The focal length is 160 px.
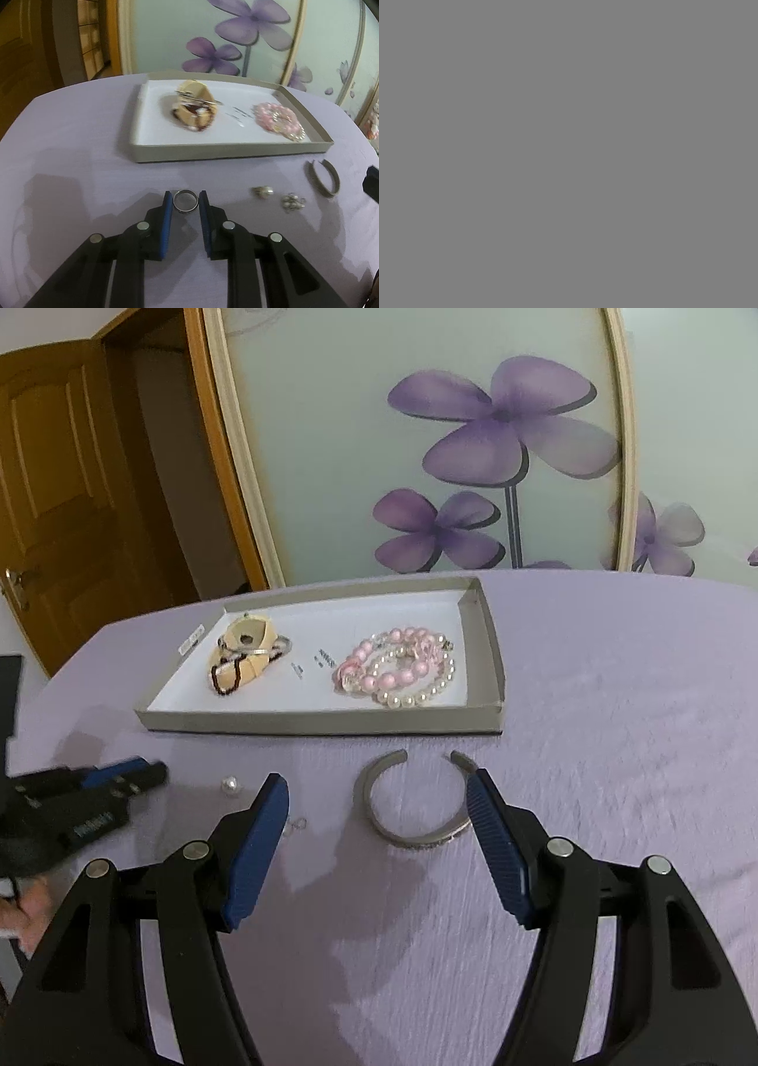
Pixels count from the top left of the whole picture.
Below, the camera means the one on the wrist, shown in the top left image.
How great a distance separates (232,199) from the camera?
0.136 meters

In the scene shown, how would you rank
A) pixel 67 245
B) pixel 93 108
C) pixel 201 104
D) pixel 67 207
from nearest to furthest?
pixel 67 245
pixel 67 207
pixel 201 104
pixel 93 108

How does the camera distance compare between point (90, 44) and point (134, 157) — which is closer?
point (134, 157)

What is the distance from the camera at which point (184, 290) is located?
0.082m

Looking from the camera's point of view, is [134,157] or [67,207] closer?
[67,207]

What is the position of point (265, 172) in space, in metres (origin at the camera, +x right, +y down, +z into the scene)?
(0.085, 0.020, 0.160)

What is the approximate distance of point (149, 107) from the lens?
0.728 ft

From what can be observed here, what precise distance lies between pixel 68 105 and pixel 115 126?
156mm

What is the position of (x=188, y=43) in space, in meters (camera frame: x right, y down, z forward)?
(-0.003, -0.465, 0.544)

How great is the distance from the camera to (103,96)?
0.809 feet

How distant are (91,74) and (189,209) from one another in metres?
2.962

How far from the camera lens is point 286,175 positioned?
0.160 m

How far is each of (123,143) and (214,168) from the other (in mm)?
107

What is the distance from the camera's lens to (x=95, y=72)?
219.7cm

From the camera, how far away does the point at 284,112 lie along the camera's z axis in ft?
0.761

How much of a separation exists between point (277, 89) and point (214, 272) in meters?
0.368

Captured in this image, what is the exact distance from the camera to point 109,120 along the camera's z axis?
0.653 feet
